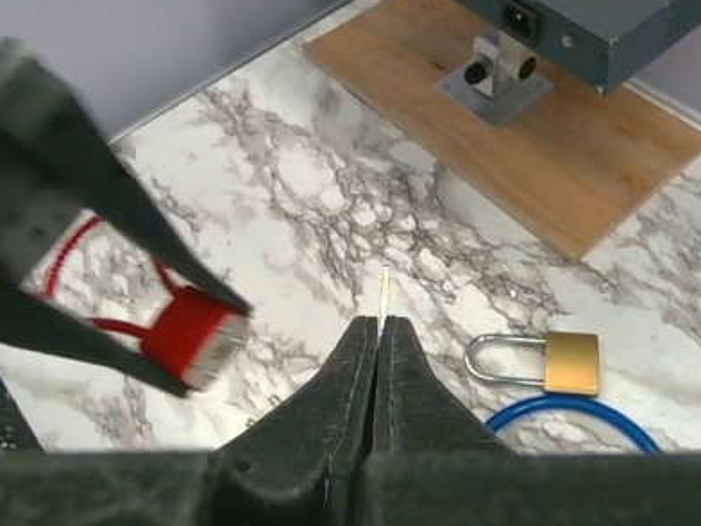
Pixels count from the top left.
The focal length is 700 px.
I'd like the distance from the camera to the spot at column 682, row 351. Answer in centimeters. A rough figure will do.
59
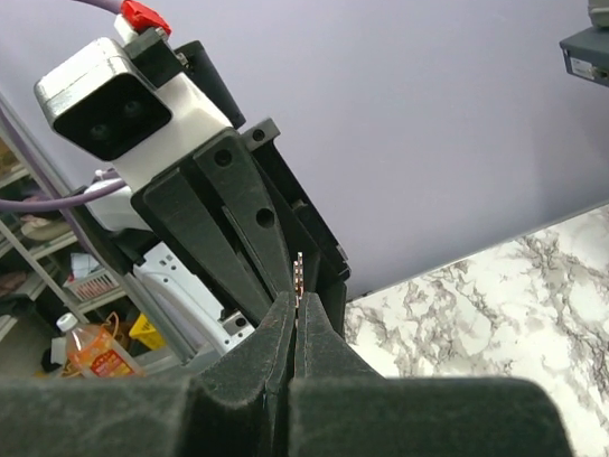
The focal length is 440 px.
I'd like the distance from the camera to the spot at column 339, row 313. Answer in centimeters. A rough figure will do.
22
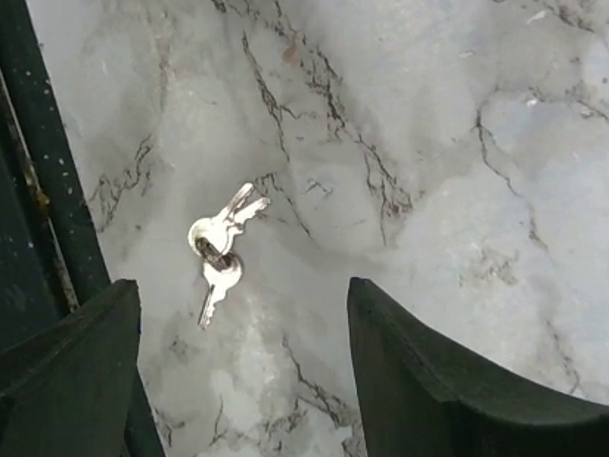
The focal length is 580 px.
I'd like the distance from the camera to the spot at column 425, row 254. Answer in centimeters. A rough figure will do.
21
